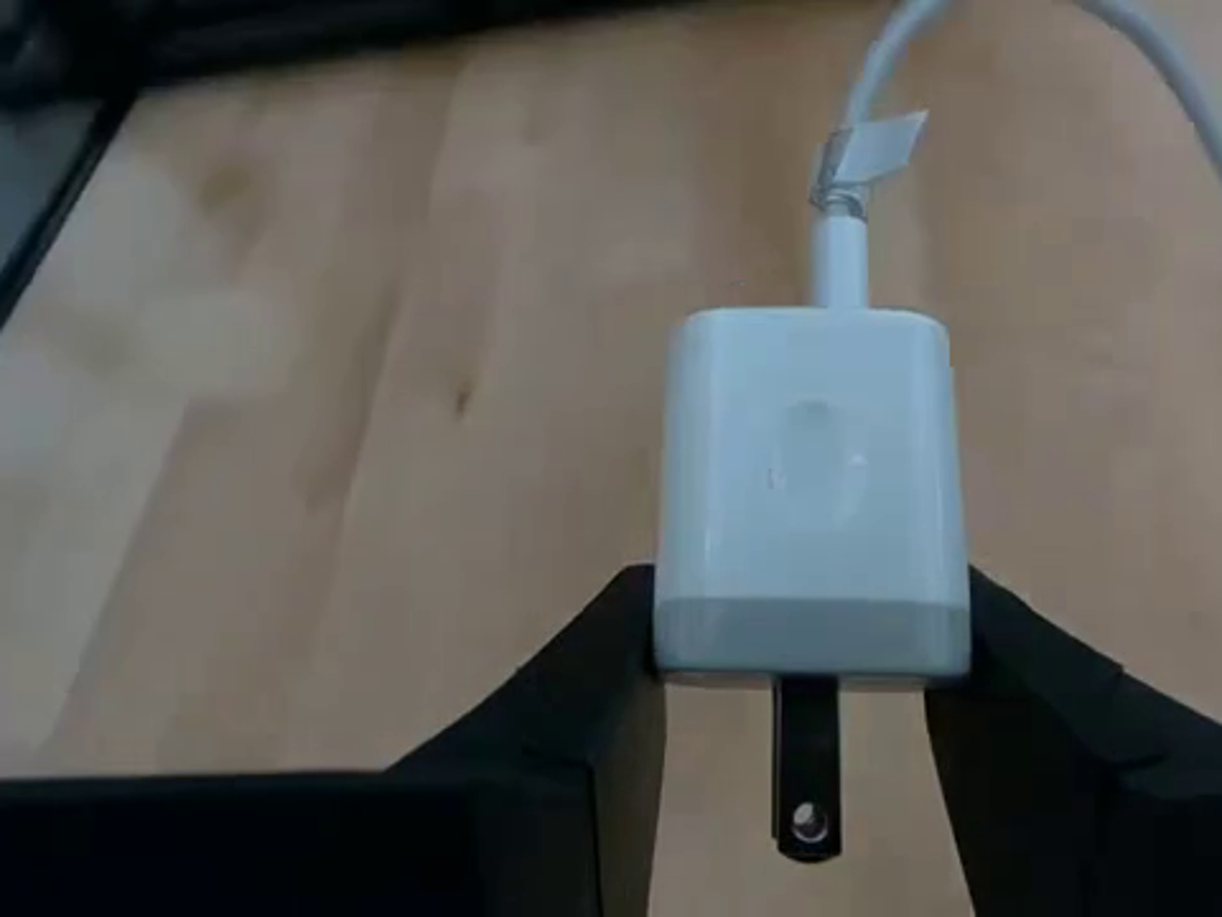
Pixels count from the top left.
Along the viewing direction, how far away is the white charger block located at 810,576?
8.1 centimeters
open gripper how much for the white charger block located at 810,576?
3.1 centimeters
